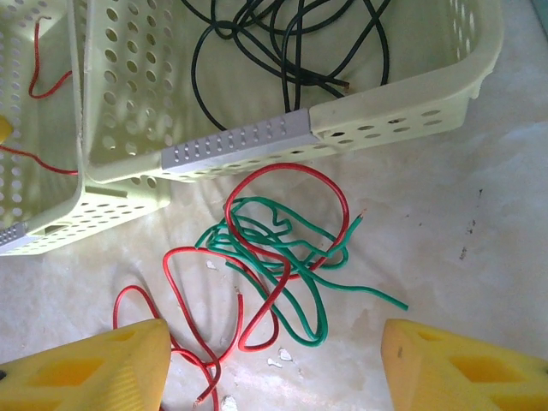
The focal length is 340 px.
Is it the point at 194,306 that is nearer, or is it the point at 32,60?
the point at 194,306

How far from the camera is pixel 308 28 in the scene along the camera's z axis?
8.77 inches

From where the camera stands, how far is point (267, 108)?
0.235m

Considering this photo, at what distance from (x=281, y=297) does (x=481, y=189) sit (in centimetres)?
13.1

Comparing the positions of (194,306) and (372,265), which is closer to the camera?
(372,265)

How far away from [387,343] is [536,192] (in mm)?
126

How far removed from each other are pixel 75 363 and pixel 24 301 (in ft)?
1.233

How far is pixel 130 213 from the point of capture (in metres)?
0.271

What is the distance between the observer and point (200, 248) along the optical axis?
21.8 cm

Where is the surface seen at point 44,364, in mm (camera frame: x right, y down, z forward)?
(-46, 31, 67)

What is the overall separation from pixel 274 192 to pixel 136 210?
4.56 inches

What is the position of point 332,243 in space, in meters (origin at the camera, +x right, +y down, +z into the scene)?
(0.036, 0.021, 0.206)

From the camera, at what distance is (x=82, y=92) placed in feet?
0.683

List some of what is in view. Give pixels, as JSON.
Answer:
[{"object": "green cable", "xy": [295, 261]}]

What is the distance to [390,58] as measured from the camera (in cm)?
19.8

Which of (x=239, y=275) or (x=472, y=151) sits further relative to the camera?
(x=239, y=275)

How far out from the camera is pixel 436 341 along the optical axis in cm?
7.6

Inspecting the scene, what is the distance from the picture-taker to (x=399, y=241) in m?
0.188
